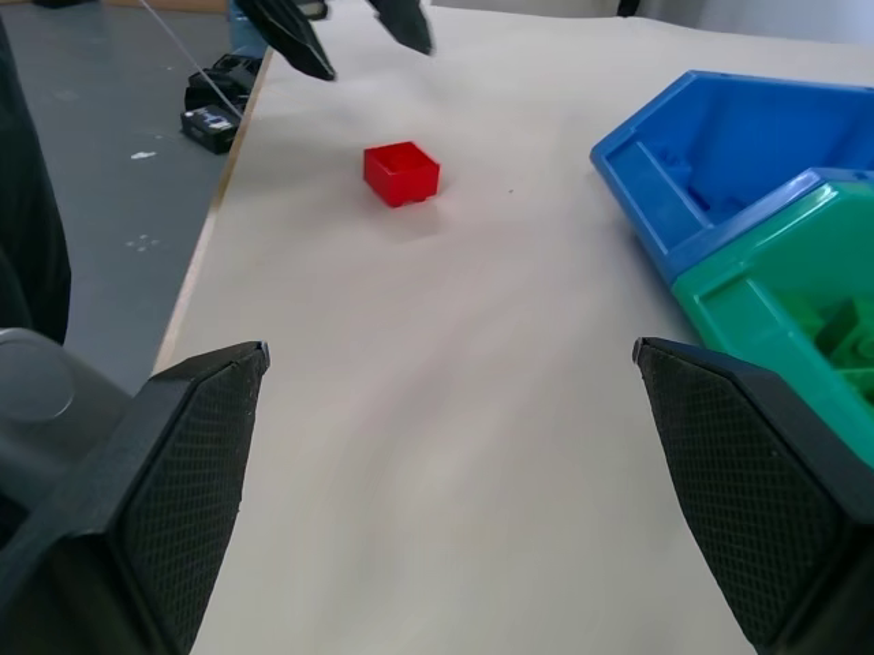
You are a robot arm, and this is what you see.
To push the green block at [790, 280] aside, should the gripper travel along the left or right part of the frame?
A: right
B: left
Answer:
A
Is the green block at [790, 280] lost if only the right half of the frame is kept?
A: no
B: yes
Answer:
A
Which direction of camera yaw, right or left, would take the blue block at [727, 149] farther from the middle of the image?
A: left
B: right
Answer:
A
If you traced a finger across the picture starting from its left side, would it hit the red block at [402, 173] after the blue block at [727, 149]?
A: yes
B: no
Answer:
B
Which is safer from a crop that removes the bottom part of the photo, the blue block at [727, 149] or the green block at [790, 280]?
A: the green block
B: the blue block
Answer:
B
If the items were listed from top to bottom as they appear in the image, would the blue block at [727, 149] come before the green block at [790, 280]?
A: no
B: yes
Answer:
B
